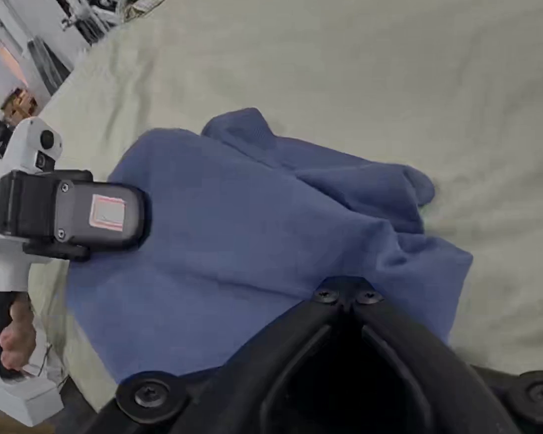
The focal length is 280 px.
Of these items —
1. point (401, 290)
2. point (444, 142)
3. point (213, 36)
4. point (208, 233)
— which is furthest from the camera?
point (213, 36)

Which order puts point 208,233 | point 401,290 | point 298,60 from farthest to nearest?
point 298,60 → point 208,233 → point 401,290

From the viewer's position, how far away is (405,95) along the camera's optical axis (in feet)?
0.468

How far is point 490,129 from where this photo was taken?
0.358 feet

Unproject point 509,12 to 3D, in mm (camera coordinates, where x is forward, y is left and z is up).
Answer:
(124, -184, 159)

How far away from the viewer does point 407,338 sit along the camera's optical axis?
66 millimetres

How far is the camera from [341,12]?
21.6 cm

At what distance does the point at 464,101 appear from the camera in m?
0.122

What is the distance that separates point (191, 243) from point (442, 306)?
0.126 metres

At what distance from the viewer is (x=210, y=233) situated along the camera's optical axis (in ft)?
0.491

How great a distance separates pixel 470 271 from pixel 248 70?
0.230 meters

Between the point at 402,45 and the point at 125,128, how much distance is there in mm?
301

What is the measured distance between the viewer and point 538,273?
81 millimetres

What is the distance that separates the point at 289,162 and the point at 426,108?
0.085 meters

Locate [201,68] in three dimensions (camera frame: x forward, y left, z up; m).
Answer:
(0.277, 0.084, 0.155)

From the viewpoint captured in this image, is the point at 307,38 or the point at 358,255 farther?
the point at 307,38

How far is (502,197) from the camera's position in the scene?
9.7cm

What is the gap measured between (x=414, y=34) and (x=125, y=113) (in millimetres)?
335

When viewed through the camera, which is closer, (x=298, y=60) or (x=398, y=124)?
(x=398, y=124)

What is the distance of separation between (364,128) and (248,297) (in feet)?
0.360

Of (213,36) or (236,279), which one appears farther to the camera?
(213,36)

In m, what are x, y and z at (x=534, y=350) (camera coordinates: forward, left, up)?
(0.074, -0.100, -0.065)

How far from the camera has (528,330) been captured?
7.8cm
